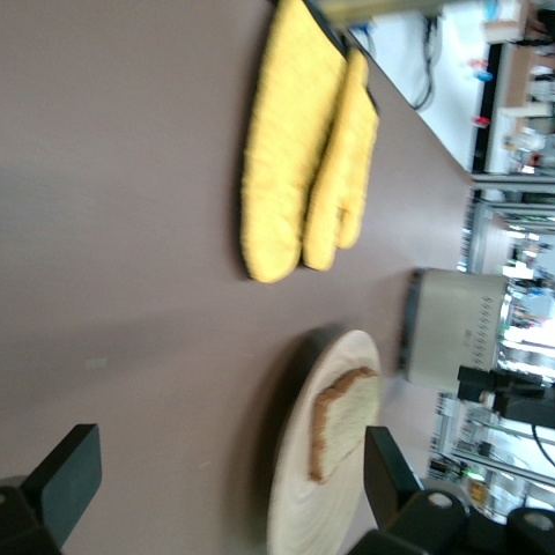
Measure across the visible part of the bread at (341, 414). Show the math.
True span ≈ 14.6 cm
Edges: (309, 468), (369, 368)
Apparent span = √((369 - 309)² + (468 - 368)²) = 117 px
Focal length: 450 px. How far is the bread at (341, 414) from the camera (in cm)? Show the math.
Depth = focal length · true span / apparent span = 450 · 14.6 / 117 = 56.2 cm
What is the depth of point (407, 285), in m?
0.901
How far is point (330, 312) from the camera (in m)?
0.561
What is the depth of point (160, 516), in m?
0.329
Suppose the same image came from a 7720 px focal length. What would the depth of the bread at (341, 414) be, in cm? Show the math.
Depth = focal length · true span / apparent span = 7720 · 14.6 / 117 = 963.4 cm
